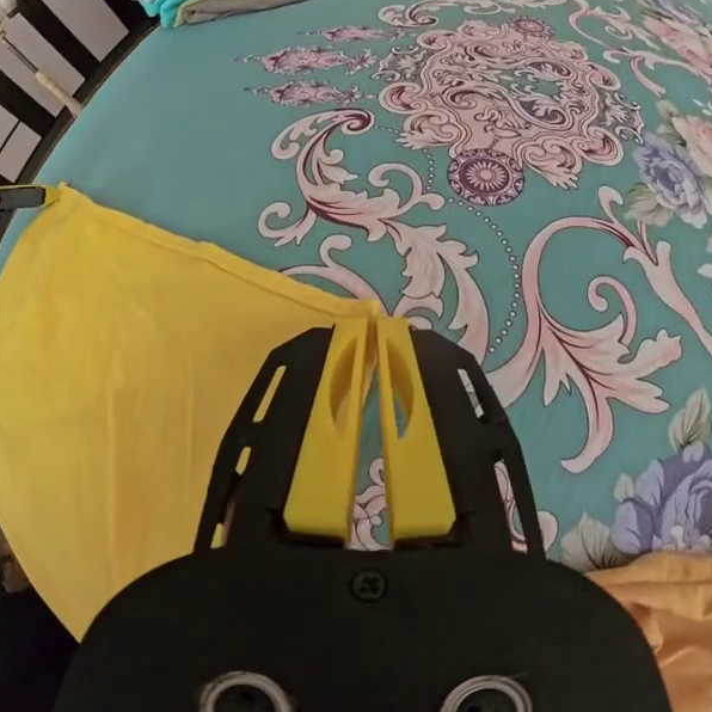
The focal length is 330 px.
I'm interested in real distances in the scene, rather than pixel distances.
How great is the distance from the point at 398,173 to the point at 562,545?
0.280 m

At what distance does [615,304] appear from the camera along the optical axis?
182mm

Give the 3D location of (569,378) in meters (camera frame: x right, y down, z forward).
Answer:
(0.131, 0.016, 0.183)

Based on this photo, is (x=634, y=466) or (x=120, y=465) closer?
(x=634, y=466)

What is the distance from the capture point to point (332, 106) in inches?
10.01

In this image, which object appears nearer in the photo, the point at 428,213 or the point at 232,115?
the point at 428,213

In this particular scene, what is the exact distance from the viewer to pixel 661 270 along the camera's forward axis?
17.6 cm

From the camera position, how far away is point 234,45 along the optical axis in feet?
1.042

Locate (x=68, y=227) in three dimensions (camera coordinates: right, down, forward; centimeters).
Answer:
(-34.9, -14.5, 29.8)

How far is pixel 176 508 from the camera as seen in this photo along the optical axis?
21.2 cm

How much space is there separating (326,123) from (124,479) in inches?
13.54

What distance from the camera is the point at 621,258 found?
0.184 m

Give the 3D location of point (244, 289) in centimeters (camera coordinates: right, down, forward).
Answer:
(-8.0, -4.7, 23.0)

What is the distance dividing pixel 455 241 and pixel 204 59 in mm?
453

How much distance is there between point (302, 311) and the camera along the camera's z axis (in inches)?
8.52

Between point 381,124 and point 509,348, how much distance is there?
20.6 centimetres

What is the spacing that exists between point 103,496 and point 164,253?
215 mm

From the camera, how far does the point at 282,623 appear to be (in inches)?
1.69

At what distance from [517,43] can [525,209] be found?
230mm

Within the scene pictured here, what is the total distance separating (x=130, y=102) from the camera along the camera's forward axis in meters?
0.344
